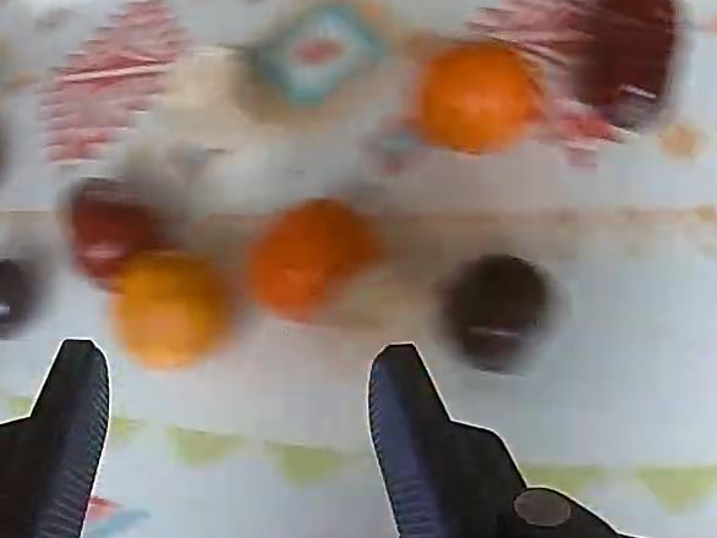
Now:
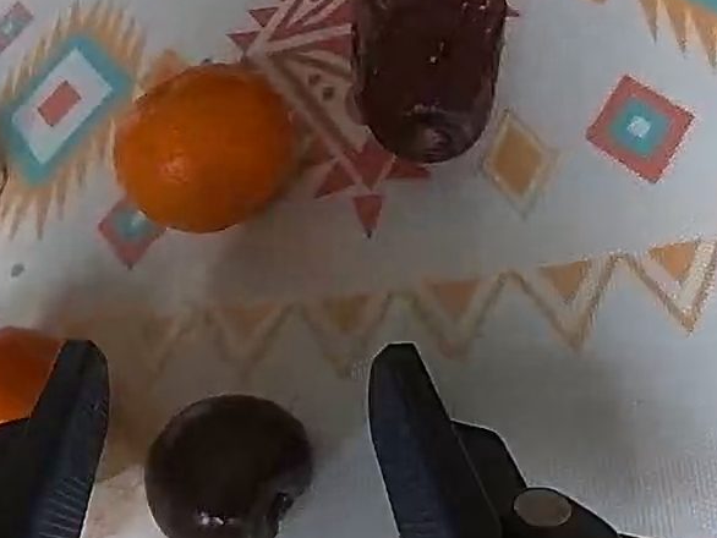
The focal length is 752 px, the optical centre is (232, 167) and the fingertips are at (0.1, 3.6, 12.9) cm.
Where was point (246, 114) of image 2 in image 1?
[514, 80]
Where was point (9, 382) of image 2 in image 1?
[339, 237]
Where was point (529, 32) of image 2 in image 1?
[687, 56]
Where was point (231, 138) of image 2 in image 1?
[512, 95]
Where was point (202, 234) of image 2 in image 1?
[465, 159]
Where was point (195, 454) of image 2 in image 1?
[483, 289]
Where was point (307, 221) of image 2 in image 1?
[539, 159]
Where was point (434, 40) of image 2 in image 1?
[645, 52]
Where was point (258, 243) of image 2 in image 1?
[505, 170]
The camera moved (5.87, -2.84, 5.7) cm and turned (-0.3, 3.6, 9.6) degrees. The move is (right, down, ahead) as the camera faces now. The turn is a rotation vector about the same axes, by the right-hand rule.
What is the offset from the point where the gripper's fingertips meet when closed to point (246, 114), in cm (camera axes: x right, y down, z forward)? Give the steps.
Same point in image 1: (514, 80)
Lens distortion: too large to triangulate
Depth ≈ 14.4 cm
Right of the camera = (x - centre x) * depth / focal length = (246 - 232) * 14.4 / 752 = 0.3 cm
Down from the camera = (y - centre y) * depth / focal length = (114 - 167) * 14.4 / 752 = -1.0 cm
From the fingertips = (right, down, depth) - fingertips = (0.3, -1.0, 14.4) - (0.1, 3.6, 12.9) = (0.2, -4.6, 1.5) cm
Between the fingers? no
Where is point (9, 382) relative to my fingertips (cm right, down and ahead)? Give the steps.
Same point in image 1: (339, 237)
Lens distortion: noticeable, but triangulation still works here
With the camera's turn undone = (339, 237) rotated by (0.3, -3.6, -9.6) degrees = (301, 218)
Disparity in x = 301 - 9 = 292 px
Pixels from centre = 301 - 232 = 69 px
Depth = (focal length * move right - pixels from centre * move ahead) / disparity = (752 * 5.87 - 69 * 5.7) / 292 = (4414.24 - 393.3) / 292 = 4020.94 / 292 = 13.8 cm
Right of the camera ≈ -4.4 cm
Down from the camera ≈ 4.2 cm
From the fingertips = (right, down, depth) - fingertips = (-4.4, 4.2, 13.8) - (0.1, 3.6, 12.9) = (-4.5, 0.6, 0.9) cm
Between the fingers? maybe
